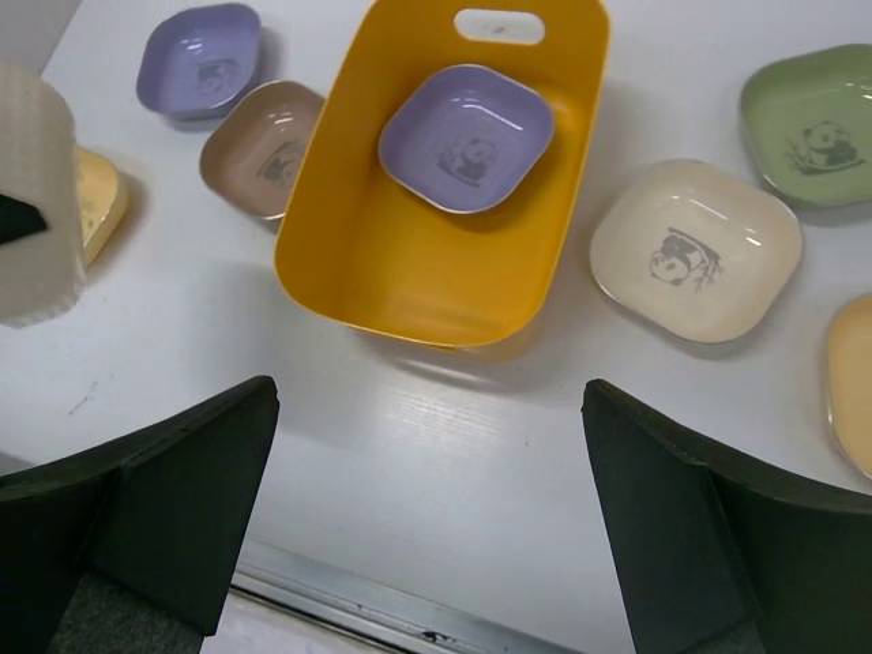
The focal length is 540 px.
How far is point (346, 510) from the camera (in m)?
0.446
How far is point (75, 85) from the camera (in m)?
0.661
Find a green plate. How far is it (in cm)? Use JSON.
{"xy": [807, 105], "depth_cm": 47.6}
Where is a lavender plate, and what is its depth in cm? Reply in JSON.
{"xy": [468, 136], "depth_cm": 51.3}
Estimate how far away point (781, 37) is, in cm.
50.4
